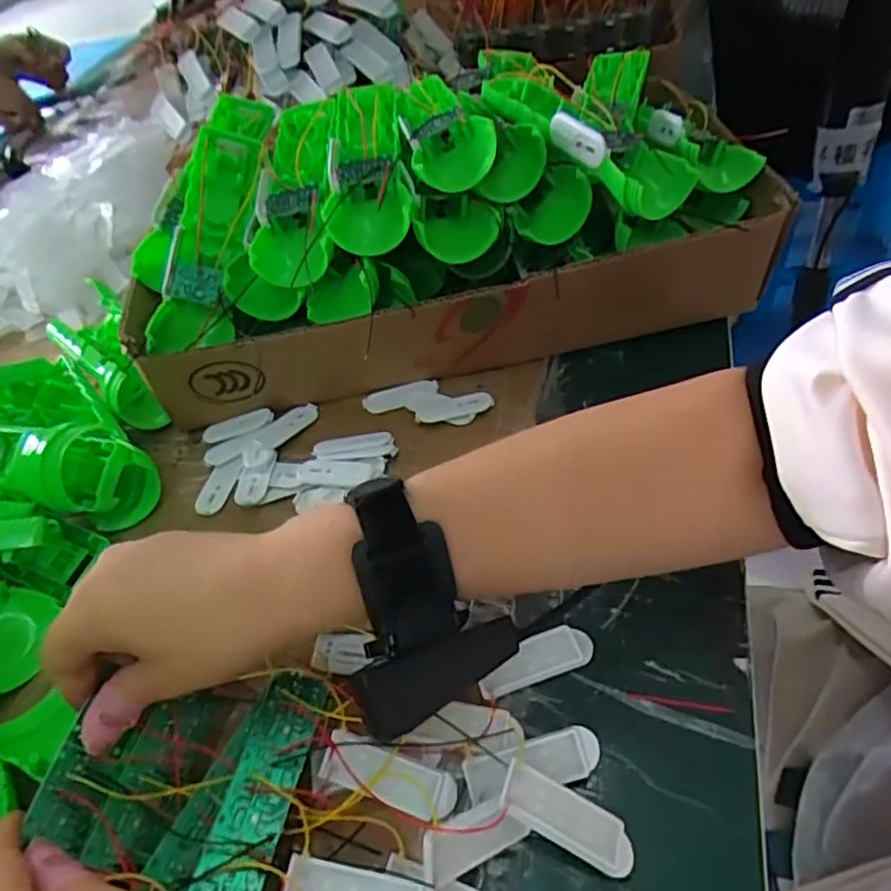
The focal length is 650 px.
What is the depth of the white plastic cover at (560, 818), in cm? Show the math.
Edges: (504, 782), (634, 860)
Real span ~ 6.0 cm
Span in the image = sqrt((634 - 504)**2 + (860 - 782)**2) = 152 px
Depth = focal length * real span / span in the image = 650 * 6.0 / 152 = 25.7 cm
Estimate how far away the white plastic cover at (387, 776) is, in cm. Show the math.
Edges: (323, 753), (456, 802)
Real span ~ 6.0 cm
Span in the image = sqrt((456 - 323)**2 + (802 - 753)**2) = 142 px
Depth = focal length * real span / span in the image = 650 * 6.0 / 142 = 27.5 cm
